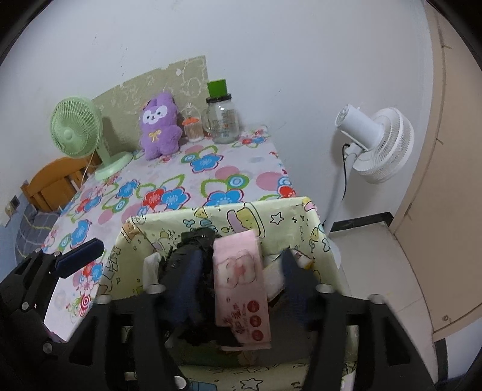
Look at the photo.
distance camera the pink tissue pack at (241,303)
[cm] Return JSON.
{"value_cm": 10}
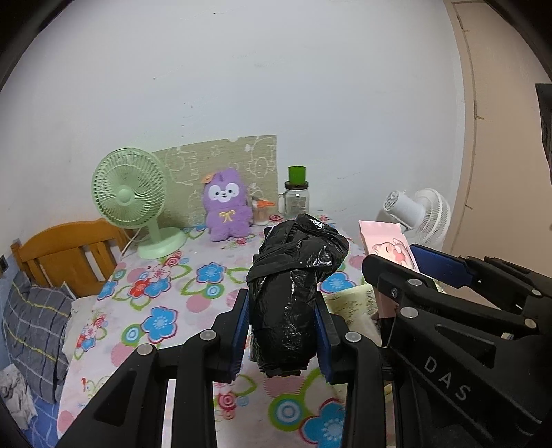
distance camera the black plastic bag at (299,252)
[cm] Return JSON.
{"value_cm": 11}
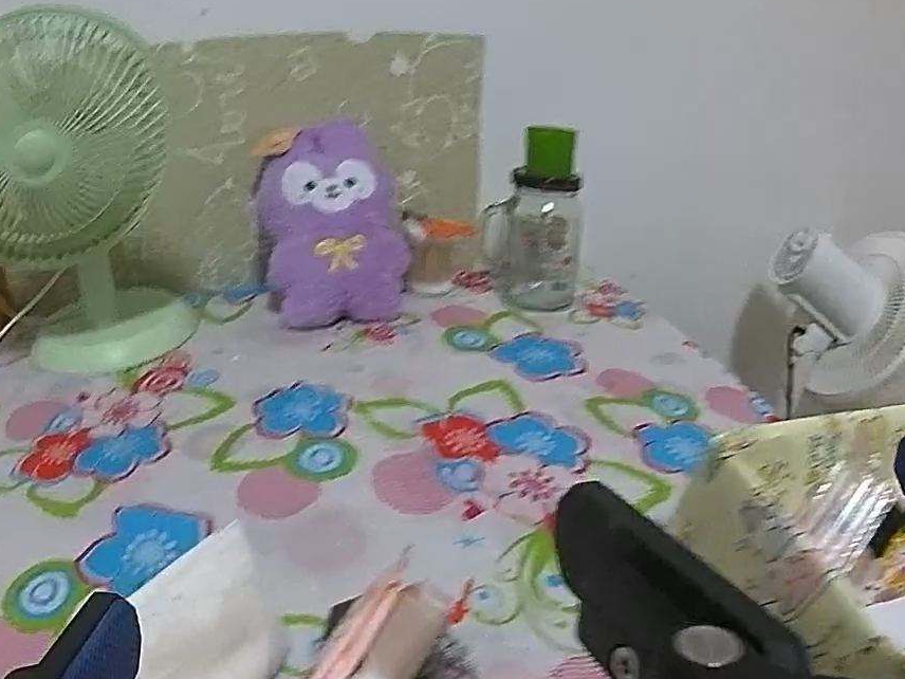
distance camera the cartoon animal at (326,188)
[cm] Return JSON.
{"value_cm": 60}
